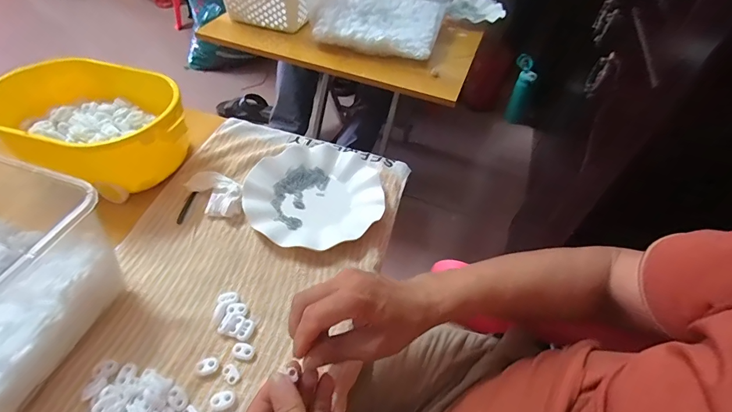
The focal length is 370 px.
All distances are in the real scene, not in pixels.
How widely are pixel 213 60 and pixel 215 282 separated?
1497mm

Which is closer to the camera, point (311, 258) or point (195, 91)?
point (311, 258)

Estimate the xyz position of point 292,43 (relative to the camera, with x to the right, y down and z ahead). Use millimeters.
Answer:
(-164, -365, 837)

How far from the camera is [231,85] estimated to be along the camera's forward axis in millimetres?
1663

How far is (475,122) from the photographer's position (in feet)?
4.74

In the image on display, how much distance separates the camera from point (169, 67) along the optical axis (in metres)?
1.72

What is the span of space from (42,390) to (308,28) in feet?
2.46

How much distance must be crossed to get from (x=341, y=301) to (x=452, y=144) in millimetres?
1284

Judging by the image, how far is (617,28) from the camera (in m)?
1.01

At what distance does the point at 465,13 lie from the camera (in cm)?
105.2

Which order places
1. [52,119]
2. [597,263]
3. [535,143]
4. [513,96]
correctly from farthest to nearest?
1. [513,96]
2. [535,143]
3. [52,119]
4. [597,263]

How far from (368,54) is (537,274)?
2.013 feet

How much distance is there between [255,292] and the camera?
421mm

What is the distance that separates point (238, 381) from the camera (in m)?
0.36

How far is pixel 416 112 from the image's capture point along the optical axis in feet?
4.70

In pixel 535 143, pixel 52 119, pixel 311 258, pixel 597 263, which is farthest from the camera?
pixel 535 143

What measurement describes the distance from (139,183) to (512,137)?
1.32 meters

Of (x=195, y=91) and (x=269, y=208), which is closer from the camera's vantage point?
(x=269, y=208)

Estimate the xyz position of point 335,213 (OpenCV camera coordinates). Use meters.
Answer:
(-0.041, 0.011, 0.500)

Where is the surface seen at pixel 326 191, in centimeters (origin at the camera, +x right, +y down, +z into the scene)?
(-5.6, -2.1, 53.1)

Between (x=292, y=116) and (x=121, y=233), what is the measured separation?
83.1 cm

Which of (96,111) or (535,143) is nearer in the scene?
(96,111)

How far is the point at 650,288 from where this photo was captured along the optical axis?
1.043ft
